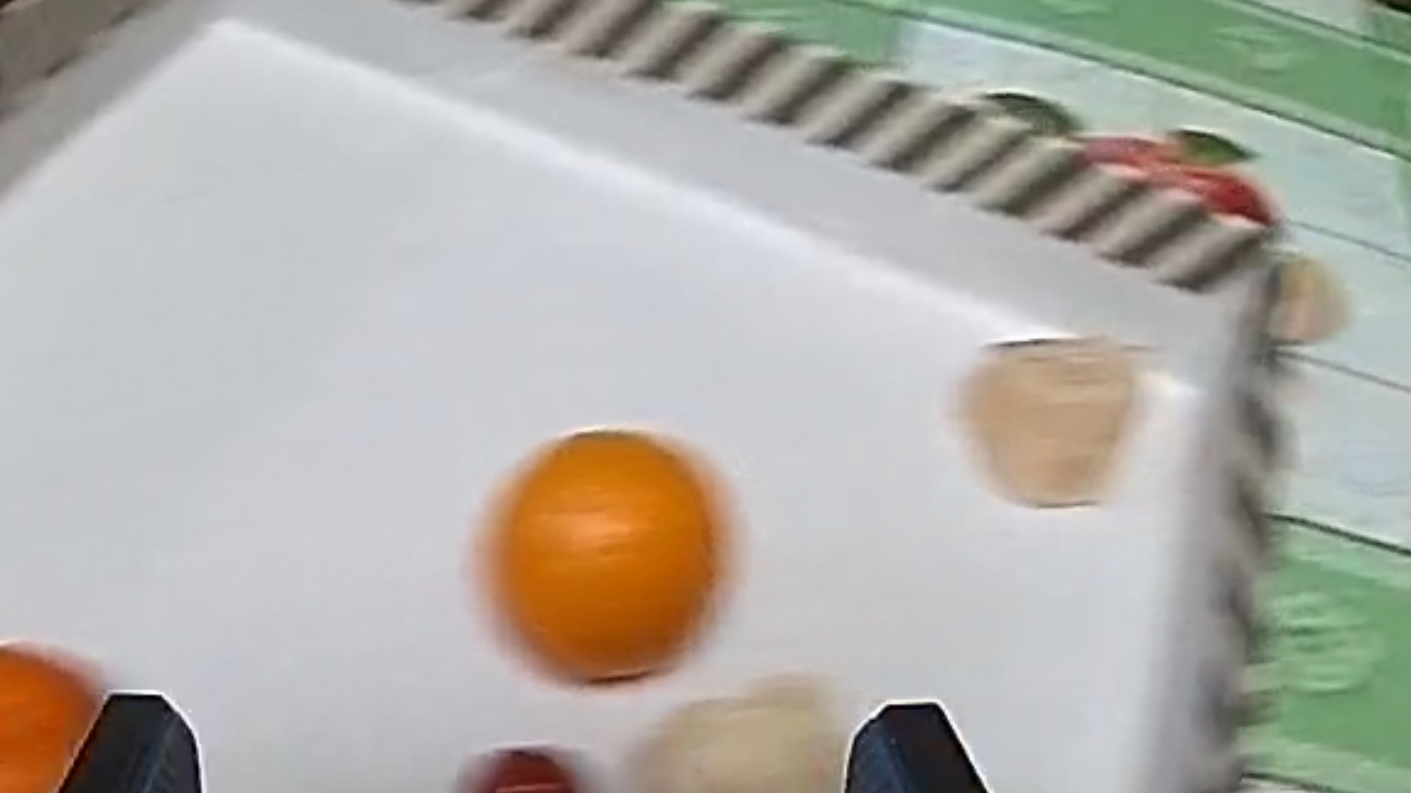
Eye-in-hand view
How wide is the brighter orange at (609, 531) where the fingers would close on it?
3.2 centimeters
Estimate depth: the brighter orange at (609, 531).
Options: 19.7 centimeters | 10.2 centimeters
19.7 centimeters
